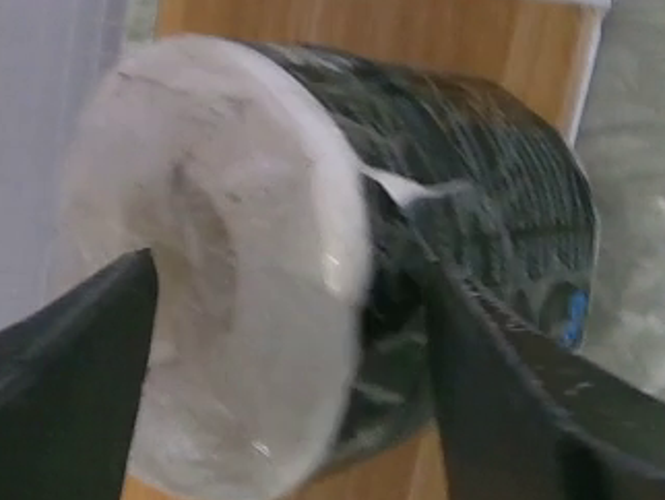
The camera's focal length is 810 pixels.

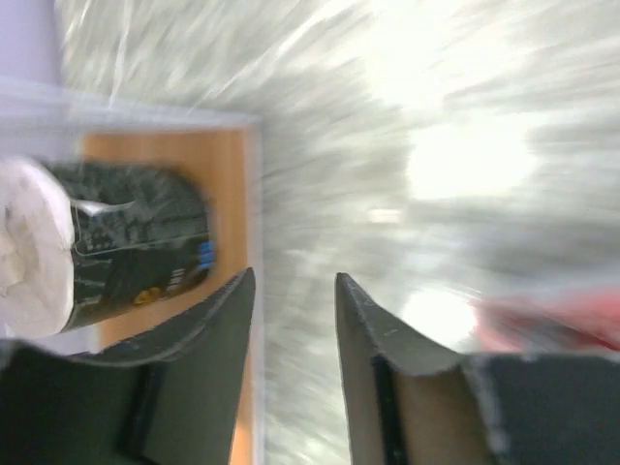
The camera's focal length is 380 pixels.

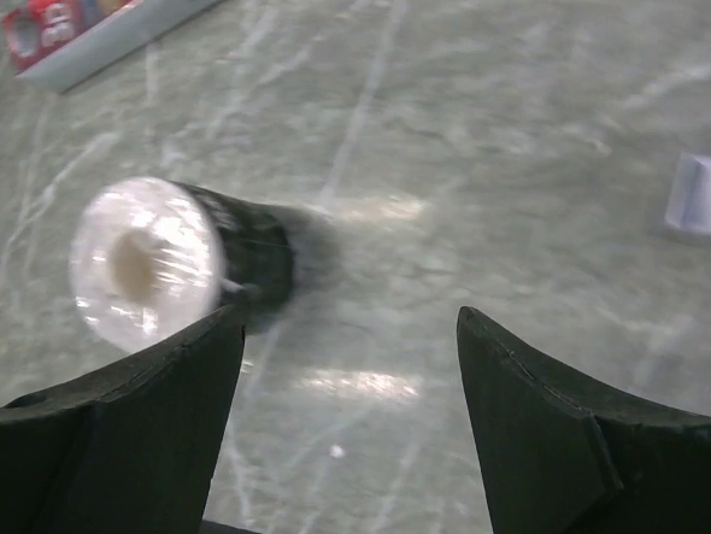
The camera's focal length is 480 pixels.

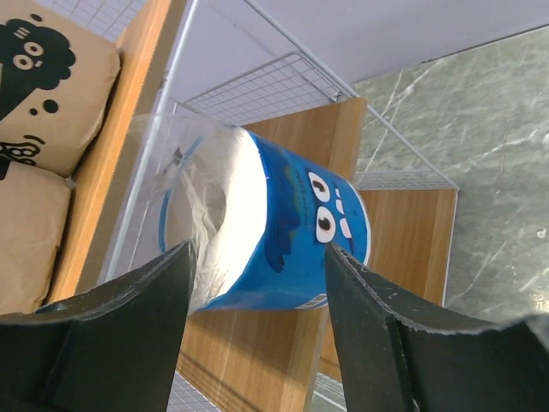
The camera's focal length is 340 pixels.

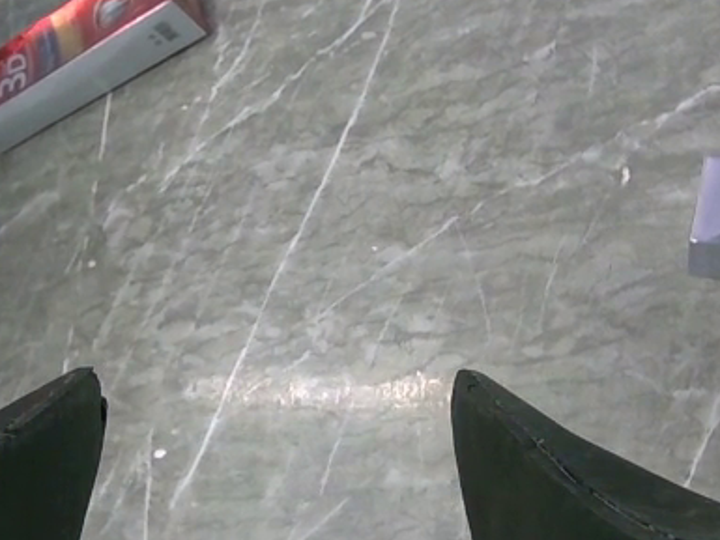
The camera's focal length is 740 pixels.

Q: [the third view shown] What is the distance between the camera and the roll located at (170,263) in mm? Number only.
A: 257
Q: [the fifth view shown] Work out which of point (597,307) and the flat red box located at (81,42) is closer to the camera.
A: point (597,307)
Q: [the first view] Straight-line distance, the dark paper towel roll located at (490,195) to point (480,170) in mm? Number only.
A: 6
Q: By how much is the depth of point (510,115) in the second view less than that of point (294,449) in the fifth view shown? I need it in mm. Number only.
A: 207
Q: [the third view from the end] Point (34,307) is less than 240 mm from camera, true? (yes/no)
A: No
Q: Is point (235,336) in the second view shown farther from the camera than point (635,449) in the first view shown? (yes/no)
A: Yes
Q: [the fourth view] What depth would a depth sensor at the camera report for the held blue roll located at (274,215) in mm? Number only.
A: 168
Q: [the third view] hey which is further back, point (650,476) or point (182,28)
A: point (182,28)
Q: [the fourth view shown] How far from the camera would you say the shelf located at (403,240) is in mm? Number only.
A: 471
